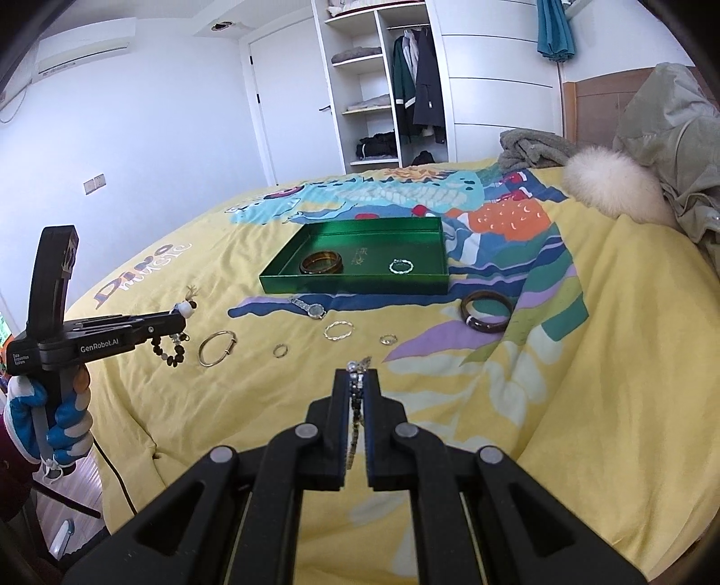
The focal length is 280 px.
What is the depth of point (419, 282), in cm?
37.8
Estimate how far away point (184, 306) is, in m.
0.229
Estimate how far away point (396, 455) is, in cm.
7.1
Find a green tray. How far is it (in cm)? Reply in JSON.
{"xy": [368, 244], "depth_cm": 53.7}
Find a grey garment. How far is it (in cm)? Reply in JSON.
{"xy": [536, 149], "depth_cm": 61.7}
